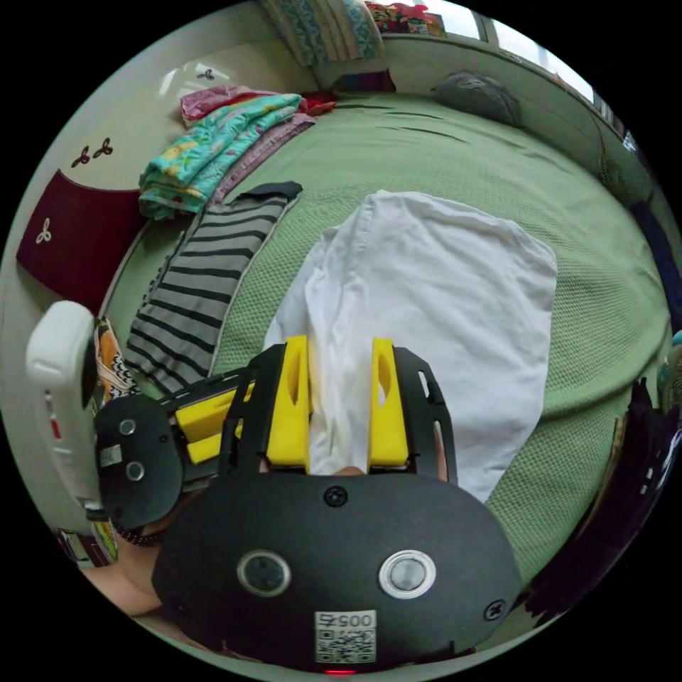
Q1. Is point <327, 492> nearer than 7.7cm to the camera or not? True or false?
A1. True

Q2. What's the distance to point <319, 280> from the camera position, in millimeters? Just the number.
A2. 236

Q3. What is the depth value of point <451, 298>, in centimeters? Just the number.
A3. 20.3

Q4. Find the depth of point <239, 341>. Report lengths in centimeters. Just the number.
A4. 26.1

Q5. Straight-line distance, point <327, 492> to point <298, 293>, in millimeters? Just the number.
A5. 227

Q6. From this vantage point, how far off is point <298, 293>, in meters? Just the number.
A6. 0.240

